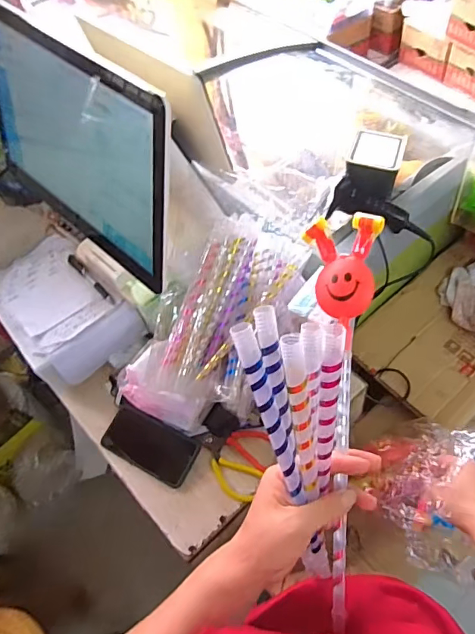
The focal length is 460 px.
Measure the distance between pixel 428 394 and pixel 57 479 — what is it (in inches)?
42.97

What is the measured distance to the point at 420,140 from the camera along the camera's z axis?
92.4 cm

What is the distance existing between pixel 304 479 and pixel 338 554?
84mm

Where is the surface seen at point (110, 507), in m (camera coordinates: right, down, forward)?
(-0.355, 0.568, 1.386)

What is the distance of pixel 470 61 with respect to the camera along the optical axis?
2.242 meters

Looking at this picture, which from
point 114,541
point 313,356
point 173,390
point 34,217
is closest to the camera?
point 313,356

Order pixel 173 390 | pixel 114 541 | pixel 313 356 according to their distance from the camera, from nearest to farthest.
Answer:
1. pixel 313 356
2. pixel 173 390
3. pixel 114 541

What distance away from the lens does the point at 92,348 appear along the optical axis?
0.771 metres

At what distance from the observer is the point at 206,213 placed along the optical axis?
68.8 cm

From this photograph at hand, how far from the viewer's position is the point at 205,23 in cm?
162.2

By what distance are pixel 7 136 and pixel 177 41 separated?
3.849 feet

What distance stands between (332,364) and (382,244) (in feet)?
1.491

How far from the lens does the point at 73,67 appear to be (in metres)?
0.529

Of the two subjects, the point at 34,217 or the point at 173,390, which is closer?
the point at 173,390

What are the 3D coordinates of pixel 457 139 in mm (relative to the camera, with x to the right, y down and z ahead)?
(457, -359, 898)

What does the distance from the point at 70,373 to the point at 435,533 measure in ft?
1.953

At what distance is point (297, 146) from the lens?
1.462m

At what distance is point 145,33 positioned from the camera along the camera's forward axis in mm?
1662

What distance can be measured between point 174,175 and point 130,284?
0.564 ft

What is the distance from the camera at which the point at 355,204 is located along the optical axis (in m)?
0.714

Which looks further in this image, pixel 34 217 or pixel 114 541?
pixel 114 541

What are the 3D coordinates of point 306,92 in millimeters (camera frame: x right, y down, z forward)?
(207, -620, 1286)
